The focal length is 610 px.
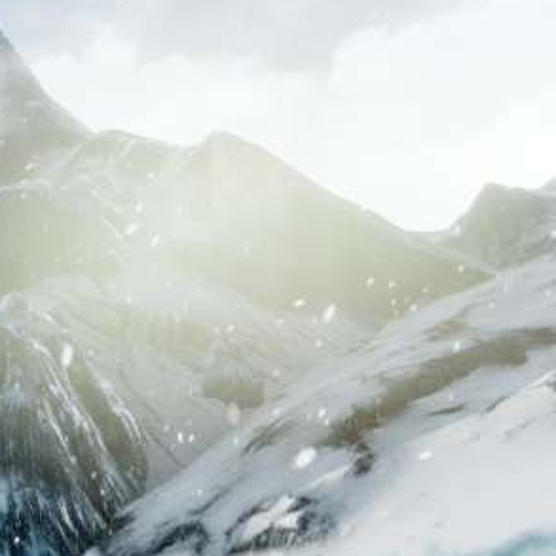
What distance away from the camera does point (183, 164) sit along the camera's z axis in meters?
29.1

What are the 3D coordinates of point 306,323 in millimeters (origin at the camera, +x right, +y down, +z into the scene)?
(928, 1289, 19529)

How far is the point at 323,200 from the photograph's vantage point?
84.3 feet

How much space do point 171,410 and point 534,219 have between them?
25.1 meters

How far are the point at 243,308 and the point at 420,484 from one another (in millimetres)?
12039

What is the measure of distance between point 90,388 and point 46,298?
6088 mm

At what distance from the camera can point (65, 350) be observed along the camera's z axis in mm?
15312

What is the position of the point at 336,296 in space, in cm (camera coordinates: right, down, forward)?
(204, 52, 2110)

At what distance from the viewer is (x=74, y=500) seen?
12160 millimetres

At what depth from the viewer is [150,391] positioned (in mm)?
16535

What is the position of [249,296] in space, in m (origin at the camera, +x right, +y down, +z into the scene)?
(-0.89, 0.48, 20.38)

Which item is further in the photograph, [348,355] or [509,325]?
[348,355]

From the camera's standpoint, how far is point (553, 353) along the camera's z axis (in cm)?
1018

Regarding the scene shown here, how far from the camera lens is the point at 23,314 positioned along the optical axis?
53.4 ft

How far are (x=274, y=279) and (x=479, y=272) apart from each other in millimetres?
8705

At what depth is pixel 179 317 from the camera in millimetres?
18772

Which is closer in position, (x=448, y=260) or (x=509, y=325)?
(x=509, y=325)

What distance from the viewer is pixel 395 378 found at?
11188 mm

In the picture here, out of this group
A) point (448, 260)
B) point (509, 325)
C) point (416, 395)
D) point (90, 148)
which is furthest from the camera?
point (90, 148)

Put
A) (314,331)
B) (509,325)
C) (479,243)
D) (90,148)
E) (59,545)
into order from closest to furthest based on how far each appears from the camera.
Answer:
(59,545) < (509,325) < (314,331) < (90,148) < (479,243)

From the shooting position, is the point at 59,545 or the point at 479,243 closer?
the point at 59,545

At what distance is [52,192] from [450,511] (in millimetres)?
20492

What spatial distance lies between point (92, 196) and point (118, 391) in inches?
417
